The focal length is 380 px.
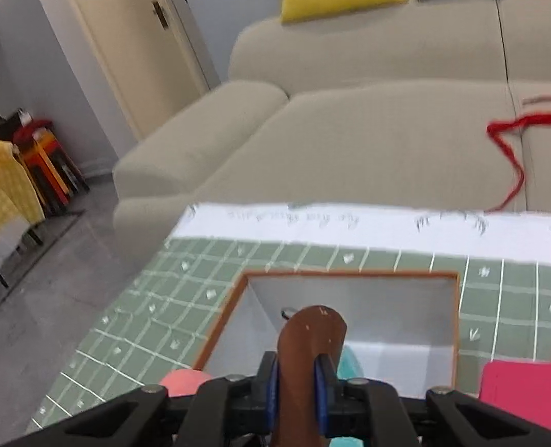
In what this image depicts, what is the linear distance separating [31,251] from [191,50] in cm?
187.3

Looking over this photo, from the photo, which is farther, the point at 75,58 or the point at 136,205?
the point at 75,58

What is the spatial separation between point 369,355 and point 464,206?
0.976ft

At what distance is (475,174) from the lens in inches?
22.93

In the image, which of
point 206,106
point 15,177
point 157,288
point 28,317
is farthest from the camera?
point 15,177

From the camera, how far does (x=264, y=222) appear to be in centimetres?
65.5

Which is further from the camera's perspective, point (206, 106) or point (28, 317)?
point (28, 317)

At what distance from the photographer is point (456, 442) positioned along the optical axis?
6.2 centimetres

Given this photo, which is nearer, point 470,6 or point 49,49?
point 470,6

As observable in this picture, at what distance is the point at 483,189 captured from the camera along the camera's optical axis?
552 millimetres

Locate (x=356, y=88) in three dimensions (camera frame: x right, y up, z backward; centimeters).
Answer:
(23.2, 40.3, -107.0)

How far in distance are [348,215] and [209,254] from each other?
237 millimetres

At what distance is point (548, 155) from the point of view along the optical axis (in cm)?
54.9

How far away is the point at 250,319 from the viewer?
1.261 feet

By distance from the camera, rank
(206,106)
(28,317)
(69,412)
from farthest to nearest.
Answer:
(28,317)
(206,106)
(69,412)

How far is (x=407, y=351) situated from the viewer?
1.199 ft

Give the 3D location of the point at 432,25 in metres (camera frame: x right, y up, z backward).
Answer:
(0.442, 0.596, -0.953)

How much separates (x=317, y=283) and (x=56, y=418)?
1.454 feet

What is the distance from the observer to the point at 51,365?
3.938ft

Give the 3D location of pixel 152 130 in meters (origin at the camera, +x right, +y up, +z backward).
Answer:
(-0.860, 0.668, -2.562)

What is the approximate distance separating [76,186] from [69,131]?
0.429 m

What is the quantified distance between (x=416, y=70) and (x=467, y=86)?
0.194m

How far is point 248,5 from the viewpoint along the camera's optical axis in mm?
1362
